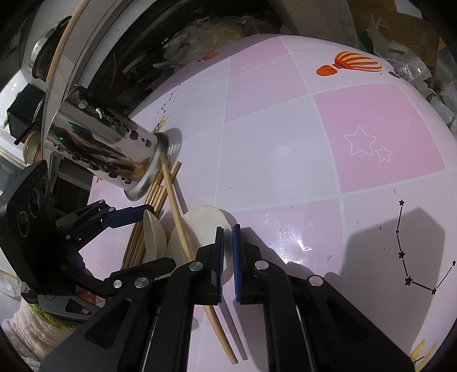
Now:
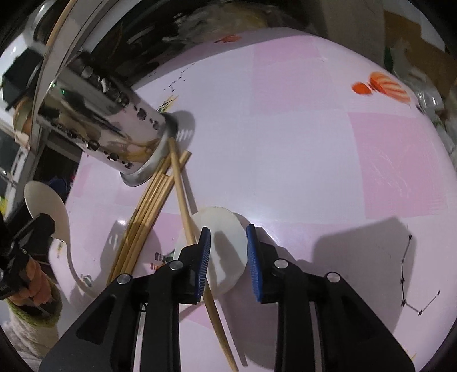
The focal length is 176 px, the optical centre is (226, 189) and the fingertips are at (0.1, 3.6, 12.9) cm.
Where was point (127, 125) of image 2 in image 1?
[126, 148]
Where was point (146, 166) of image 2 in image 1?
[144, 181]
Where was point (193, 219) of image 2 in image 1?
[184, 219]
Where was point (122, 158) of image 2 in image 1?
[121, 175]
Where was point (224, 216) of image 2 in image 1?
[213, 214]
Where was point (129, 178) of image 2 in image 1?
[132, 194]
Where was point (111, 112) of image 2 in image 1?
[116, 141]
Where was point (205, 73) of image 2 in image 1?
[190, 91]
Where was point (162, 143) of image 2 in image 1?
[156, 159]
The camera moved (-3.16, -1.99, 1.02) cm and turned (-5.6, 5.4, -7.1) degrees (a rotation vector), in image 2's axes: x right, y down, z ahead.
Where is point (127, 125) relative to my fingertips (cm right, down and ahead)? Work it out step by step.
Same point in image 1: (126, 148)
Lens distortion: too large to triangulate
Estimated depth ≈ 15.7 cm
Right of the camera ≈ -10.5 cm
Down from the camera ≈ -6.7 cm
Offset = (right, down, depth) - fingertips = (-10.5, -6.7, 15.7) - (0.1, 3.6, 12.9) = (-10.6, -10.3, 2.8) cm
Would closing now pinch that exact spot? no
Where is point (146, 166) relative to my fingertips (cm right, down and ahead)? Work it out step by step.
Same point in image 1: (144, 181)
Lens distortion: too large to triangulate
Estimated depth ≈ 19.8 cm
Right of the camera ≈ -9.8 cm
Down from the camera ≈ -2.7 cm
Offset = (right, down, depth) - fingertips = (-9.8, -2.7, 19.8) - (0.1, 3.6, 12.9) = (-9.9, -6.3, 6.9) cm
Would closing now pinch that exact spot? no
